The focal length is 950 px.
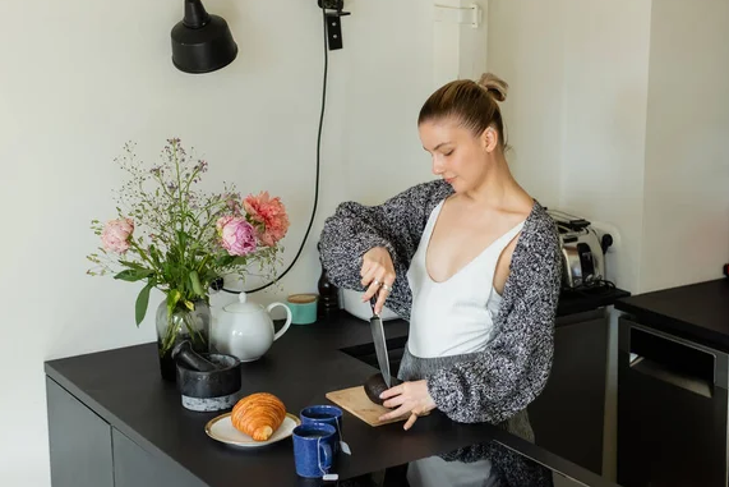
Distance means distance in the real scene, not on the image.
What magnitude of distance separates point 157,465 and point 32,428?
60 centimetres

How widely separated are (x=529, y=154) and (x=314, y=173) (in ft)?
2.77

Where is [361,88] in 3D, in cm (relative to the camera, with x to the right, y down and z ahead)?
(-1, -41, 252)

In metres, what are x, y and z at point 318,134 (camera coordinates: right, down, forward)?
(-0.12, -0.28, 2.46)

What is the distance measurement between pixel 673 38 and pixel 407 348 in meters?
1.31

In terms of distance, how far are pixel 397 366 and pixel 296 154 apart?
0.60 m

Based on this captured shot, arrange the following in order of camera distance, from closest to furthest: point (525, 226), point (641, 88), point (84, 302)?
point (525, 226) → point (84, 302) → point (641, 88)

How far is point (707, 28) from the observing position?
2.78 m

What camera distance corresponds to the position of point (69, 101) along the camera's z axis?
82.6 inches

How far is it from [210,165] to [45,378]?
24.6 inches

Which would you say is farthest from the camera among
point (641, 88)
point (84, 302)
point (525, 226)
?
point (641, 88)

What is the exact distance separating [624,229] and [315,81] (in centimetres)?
105

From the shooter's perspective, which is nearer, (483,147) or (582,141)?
(483,147)

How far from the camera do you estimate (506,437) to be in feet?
5.62

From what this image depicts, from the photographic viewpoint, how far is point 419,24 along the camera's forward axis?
8.49 ft

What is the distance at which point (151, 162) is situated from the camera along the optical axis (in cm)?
222

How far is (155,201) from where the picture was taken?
222 centimetres

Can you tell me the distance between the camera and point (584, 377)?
268cm

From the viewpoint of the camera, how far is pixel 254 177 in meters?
2.38

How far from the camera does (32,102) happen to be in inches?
80.9

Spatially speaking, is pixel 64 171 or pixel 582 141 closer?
pixel 64 171

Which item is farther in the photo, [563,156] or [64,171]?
[563,156]

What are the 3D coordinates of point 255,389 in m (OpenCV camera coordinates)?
(-0.23, 0.30, 1.97)
